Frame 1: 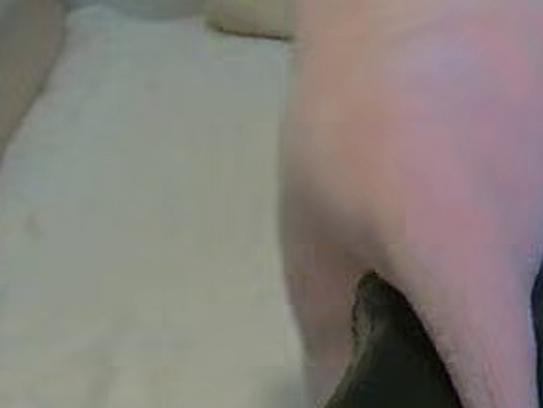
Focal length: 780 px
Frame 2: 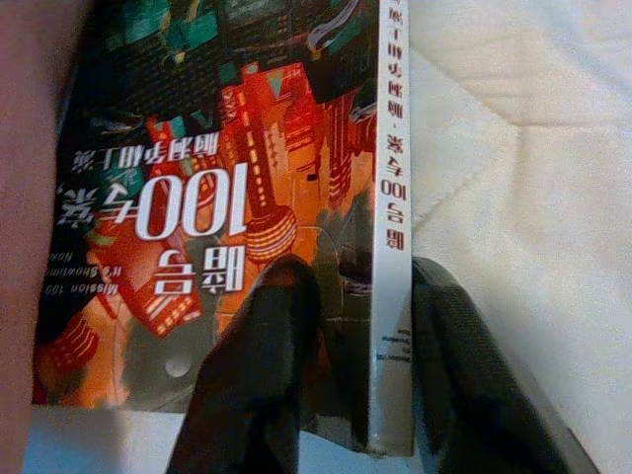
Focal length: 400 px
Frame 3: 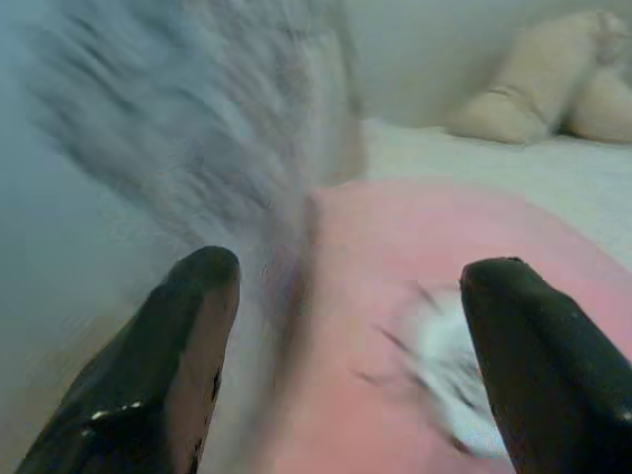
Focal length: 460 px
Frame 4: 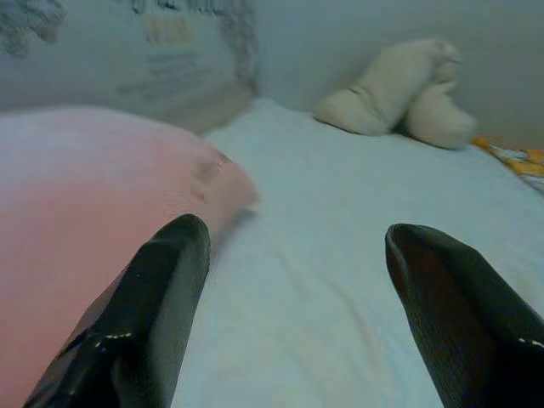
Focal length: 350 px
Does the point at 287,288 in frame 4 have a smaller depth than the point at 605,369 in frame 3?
no
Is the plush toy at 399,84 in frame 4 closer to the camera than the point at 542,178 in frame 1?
no
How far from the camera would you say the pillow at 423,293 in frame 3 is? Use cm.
~23.6 cm
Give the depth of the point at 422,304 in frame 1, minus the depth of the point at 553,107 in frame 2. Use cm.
-5.1 cm
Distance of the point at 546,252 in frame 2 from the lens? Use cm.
~10.6 cm
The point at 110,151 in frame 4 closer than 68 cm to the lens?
yes
